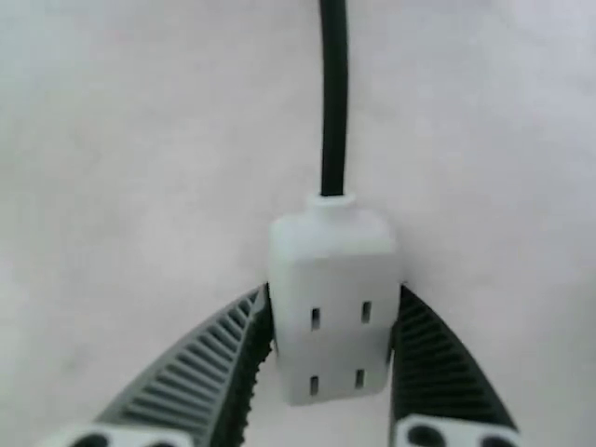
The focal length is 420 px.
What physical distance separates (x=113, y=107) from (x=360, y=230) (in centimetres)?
6.6

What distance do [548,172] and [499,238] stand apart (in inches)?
0.82

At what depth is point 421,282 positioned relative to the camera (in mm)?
121

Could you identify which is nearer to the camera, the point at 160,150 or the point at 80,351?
the point at 160,150

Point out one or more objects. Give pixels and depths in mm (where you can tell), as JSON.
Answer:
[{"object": "socket block", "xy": [331, 252], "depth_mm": 101}, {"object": "black cord", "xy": [334, 103]}, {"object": "table", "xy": [113, 140], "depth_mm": 103}]

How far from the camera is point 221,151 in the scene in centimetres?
10.4

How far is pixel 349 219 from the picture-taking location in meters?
0.10

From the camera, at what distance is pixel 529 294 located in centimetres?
12.3

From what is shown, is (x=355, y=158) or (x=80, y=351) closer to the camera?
(x=355, y=158)

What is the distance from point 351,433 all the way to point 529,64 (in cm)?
12.6

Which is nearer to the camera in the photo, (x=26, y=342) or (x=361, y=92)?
(x=361, y=92)

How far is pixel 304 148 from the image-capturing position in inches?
4.10

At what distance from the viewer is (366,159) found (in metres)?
0.10

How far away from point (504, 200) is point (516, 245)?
0.57 inches

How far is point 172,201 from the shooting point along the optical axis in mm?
110

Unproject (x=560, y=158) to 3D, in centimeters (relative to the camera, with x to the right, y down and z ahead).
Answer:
(6.5, -1.6, 10.5)

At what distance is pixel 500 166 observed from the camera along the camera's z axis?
0.11 m

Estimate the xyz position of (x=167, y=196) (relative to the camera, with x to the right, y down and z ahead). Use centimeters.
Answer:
(-3.4, -0.7, 10.9)
